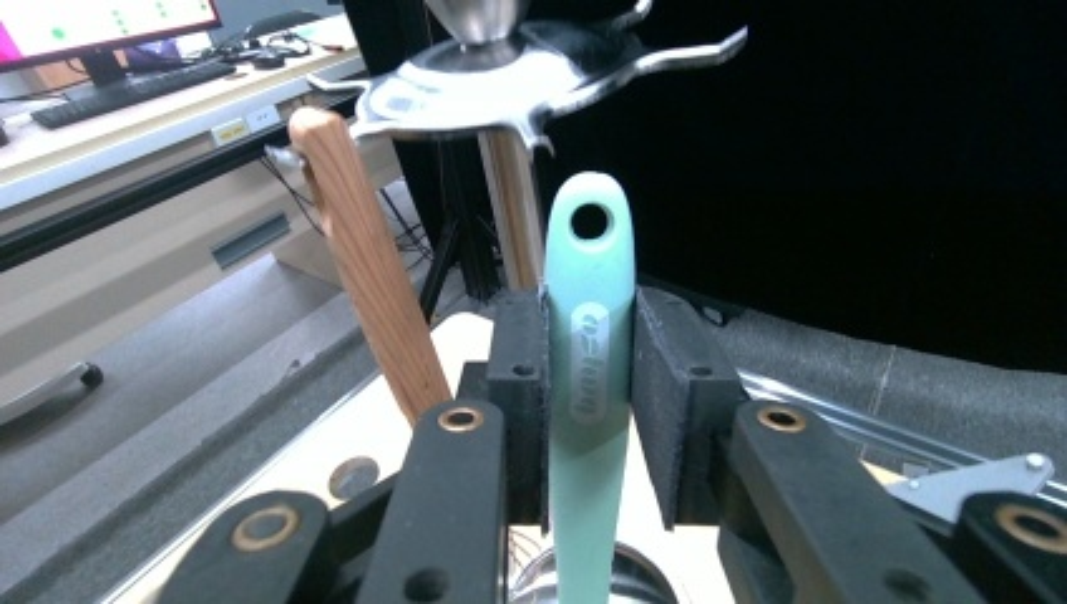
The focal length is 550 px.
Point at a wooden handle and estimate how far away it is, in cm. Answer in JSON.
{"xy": [371, 270], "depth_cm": 15.4}
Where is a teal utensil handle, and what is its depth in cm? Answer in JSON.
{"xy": [602, 308], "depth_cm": 10.5}
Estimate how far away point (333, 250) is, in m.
0.15
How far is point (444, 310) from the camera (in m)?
1.64
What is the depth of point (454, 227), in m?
1.49
